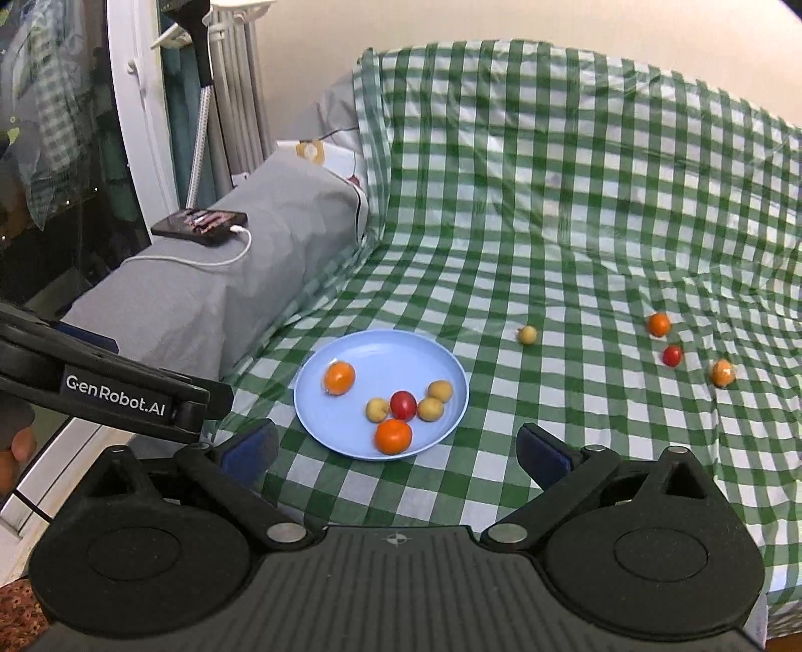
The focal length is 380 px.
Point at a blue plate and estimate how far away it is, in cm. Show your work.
Position in the image: (391, 360)
Opposite edges: (293, 395), (468, 395)
Size in the image = 468 - 293 = 175 px
Physical size ≈ 19.5 cm
Depth = focal length * physical size / size in the image = 380 * 19.5 / 175 = 42.3 cm
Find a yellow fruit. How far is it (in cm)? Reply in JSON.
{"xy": [441, 390], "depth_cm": 41.2}
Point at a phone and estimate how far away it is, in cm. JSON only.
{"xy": [207, 227], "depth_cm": 43.4}
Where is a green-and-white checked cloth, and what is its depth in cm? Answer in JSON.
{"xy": [572, 193], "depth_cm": 63.9}
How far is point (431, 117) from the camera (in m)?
0.661
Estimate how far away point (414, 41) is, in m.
0.720
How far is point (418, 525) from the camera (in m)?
0.313
